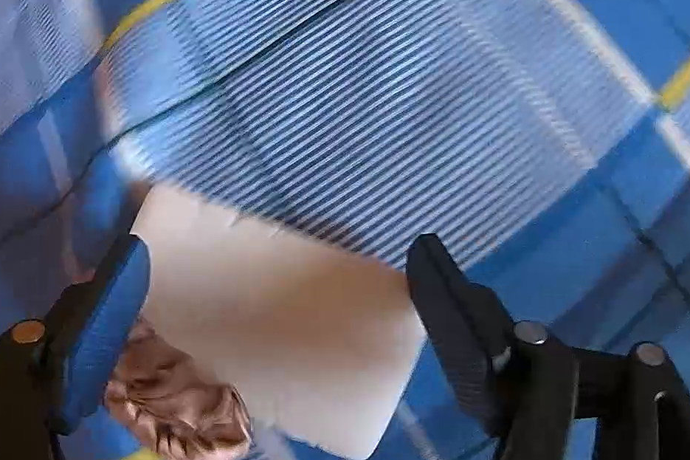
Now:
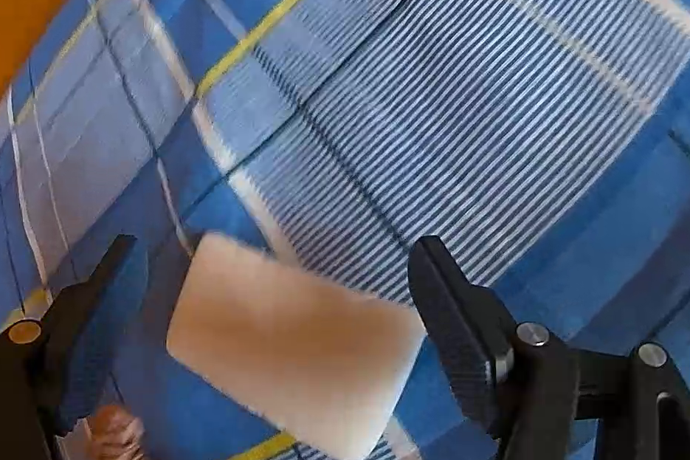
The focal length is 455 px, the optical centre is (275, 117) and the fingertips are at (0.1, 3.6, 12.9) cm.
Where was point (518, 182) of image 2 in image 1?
[444, 207]
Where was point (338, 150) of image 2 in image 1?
[252, 136]
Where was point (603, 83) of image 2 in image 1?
[547, 126]
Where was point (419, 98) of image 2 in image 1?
[350, 99]
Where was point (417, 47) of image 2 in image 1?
[356, 46]
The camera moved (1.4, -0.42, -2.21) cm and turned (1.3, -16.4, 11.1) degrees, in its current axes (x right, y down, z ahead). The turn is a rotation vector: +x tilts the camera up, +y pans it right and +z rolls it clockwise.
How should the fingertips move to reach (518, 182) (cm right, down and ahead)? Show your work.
Match in image 1: (444, 207)
Lens distortion: too large to triangulate
Depth by eye: about 13.5 cm
Right of the camera: about 8.1 cm
Down from the camera: about 2.2 cm
From the fingertips = (right, down, depth) - fingertips = (8.1, 2.2, 13.5) - (0.1, 3.6, 12.9) = (8.0, -1.4, 0.6) cm
Is that point where the fingertips would close? no
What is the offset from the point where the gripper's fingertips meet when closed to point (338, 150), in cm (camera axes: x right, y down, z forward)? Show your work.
Match in image 1: (252, 136)
Lens distortion: small
With the camera's turn undone = (252, 136) rotated by (-1.3, 16.4, -11.1) degrees = (389, 138)
Shift in x = 389 - 338 = 51 px
Pixels from centre = 389 - 275 = 114 px
Depth = (focal length * move right - pixels from centre * move ahead) / shift = (455 * 1.4 - 114 * (-2.21)) / 51 = (637 - (-251.94)) / 51 = 888.94 / 51 = 17.4 cm
Right of the camera = (x - centre x) * depth / focal length = (338 - 275) * 17.4 / 455 = 2.4 cm
Down from the camera = (y - centre y) * depth / focal length = (150 - 117) * 17.4 / 455 = 1.3 cm
From the fingertips = (right, down, depth) - fingertips = (2.4, 1.3, 17.4) - (0.1, 3.6, 12.9) = (2.3, -2.3, 4.5) cm
Is that point where the fingertips would close? no
